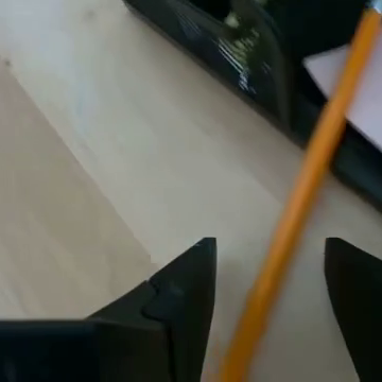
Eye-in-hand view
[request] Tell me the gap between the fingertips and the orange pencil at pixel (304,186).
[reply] I estimate 2 centimetres.
